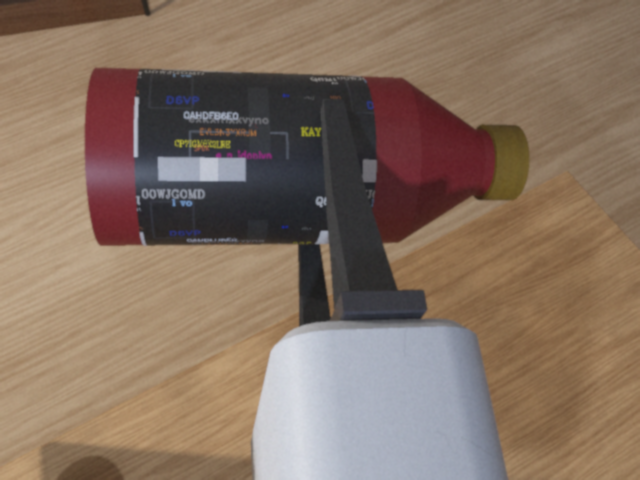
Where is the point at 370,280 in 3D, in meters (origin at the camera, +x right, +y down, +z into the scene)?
(0.013, 0.010, 0.169)

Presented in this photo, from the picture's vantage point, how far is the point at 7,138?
1.643m

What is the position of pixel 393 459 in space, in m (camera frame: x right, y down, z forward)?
(0.015, 0.046, 0.139)

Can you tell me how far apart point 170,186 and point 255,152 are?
3.0cm

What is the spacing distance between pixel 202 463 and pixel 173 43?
4.905ft

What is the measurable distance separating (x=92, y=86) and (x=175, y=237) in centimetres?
5.6

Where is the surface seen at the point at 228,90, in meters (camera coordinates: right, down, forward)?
(-0.031, -0.050, 0.221)

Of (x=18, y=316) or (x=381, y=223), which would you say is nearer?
(x=381, y=223)

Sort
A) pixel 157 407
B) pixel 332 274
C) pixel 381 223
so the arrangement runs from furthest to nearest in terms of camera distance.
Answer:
pixel 157 407, pixel 381 223, pixel 332 274

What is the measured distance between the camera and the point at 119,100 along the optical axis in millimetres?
212

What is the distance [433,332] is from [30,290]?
57.06 inches

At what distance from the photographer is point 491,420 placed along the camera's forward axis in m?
0.150

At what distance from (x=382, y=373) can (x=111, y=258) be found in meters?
1.418

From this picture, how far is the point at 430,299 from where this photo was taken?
0.593 m

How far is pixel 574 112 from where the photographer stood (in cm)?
169.4

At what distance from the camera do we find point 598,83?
1.742 meters

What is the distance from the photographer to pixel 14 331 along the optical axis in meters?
1.397

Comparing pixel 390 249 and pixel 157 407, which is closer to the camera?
pixel 157 407

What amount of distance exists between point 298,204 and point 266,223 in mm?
13

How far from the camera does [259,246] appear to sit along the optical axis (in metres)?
1.500

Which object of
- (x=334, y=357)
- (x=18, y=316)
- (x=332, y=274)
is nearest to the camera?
(x=334, y=357)

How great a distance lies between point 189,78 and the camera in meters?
0.224

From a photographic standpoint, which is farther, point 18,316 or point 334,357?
point 18,316
